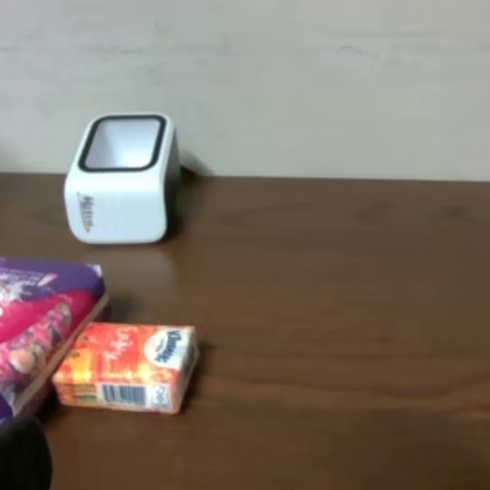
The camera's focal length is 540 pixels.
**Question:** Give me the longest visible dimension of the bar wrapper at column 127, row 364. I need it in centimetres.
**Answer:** ~7.5 centimetres.

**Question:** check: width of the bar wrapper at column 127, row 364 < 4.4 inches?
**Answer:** Yes.

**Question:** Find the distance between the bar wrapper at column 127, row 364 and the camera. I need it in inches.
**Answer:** ~12.0 inches.

